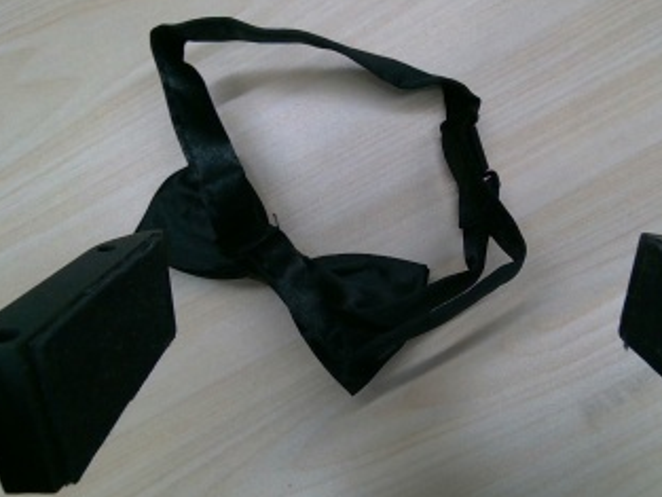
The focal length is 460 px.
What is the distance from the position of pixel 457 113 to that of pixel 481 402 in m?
0.102

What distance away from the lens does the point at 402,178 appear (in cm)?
16.8

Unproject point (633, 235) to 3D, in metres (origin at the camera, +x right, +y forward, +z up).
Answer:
(0.108, 0.155, 0.005)

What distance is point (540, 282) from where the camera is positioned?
15.7cm

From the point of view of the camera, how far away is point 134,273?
8.2 centimetres

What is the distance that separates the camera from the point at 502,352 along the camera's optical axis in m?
0.156

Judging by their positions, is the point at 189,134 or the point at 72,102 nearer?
the point at 189,134

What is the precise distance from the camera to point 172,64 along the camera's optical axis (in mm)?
150

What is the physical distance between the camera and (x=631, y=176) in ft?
0.516

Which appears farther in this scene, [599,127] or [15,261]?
[15,261]

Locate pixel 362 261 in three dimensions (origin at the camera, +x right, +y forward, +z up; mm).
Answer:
(11, 161, -4)

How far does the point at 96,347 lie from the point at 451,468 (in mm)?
127

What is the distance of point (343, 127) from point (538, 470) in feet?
0.457

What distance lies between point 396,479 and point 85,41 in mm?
206

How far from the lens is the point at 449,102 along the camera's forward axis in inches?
6.59

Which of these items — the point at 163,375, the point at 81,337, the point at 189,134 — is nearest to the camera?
the point at 81,337

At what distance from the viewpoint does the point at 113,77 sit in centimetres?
18.8
